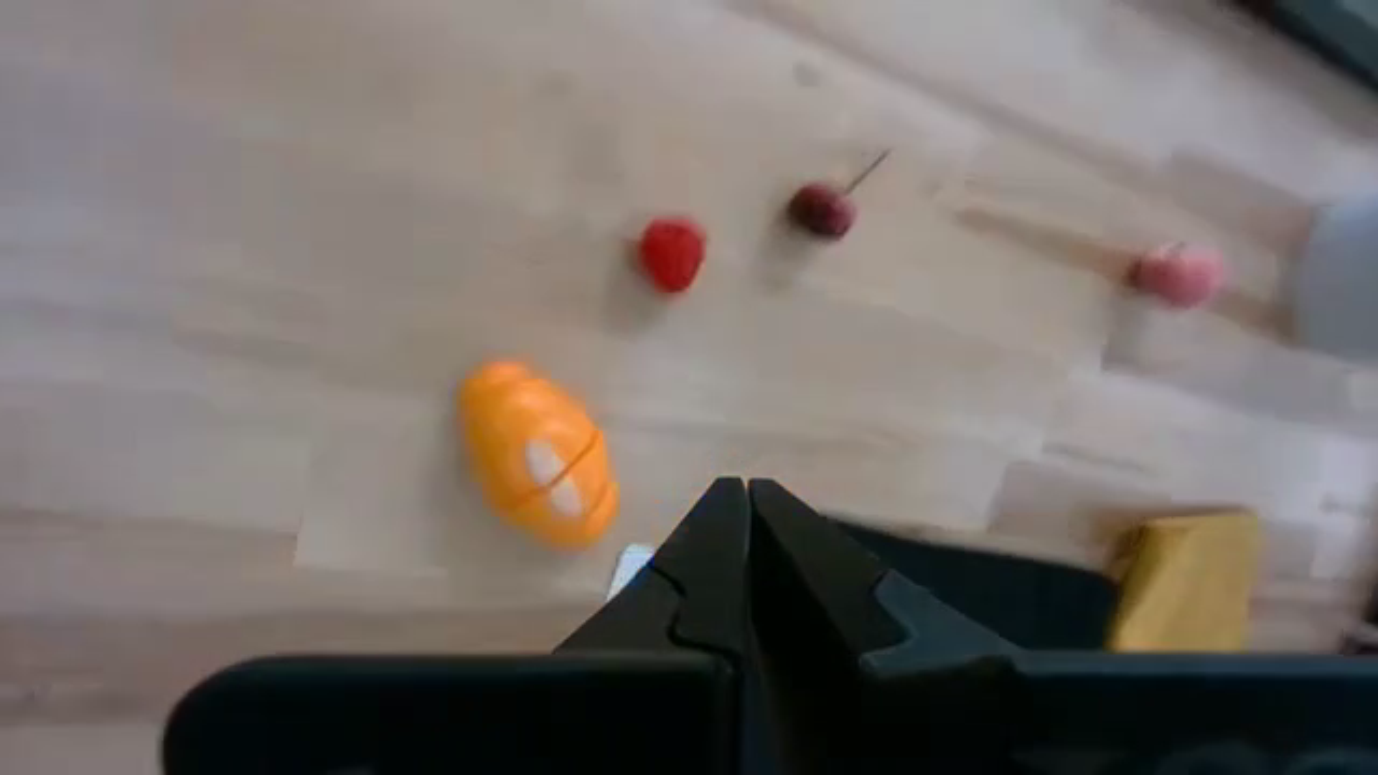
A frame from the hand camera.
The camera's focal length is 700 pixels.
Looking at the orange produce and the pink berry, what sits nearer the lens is the orange produce.
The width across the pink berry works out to 30 millimetres.
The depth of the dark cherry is 266 millimetres.
